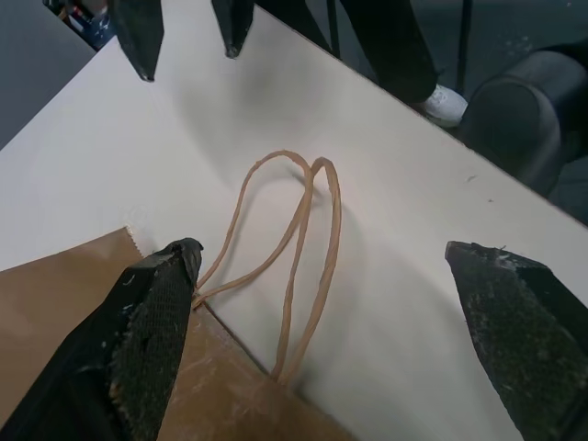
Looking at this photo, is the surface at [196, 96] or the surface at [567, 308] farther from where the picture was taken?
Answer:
surface at [196, 96]
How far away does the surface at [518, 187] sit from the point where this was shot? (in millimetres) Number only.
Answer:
144
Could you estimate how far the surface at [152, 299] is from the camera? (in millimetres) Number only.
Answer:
72
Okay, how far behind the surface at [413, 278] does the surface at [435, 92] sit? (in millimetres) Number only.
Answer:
761
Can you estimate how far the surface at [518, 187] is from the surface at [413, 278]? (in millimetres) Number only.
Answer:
56
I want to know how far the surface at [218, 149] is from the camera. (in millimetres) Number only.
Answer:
241
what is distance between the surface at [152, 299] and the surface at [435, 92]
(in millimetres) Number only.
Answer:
980
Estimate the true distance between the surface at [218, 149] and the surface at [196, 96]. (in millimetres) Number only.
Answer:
74
